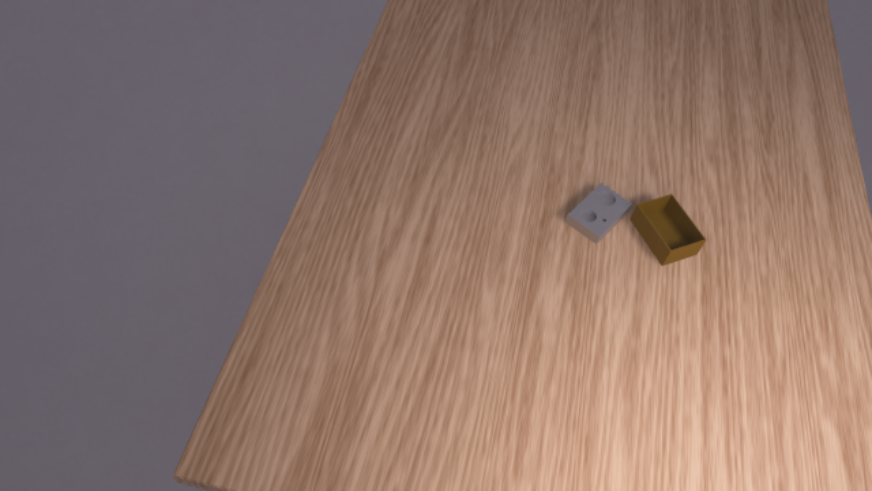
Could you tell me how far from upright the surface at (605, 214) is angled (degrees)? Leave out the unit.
90
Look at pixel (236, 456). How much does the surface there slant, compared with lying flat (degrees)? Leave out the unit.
0
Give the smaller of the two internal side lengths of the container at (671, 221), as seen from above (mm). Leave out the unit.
55
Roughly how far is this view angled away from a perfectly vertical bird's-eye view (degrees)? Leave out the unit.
35
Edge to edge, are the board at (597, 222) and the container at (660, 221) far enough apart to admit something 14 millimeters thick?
nope
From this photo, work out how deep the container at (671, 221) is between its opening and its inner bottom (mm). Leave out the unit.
34
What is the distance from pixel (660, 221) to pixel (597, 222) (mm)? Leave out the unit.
102
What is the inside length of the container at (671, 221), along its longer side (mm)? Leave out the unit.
83
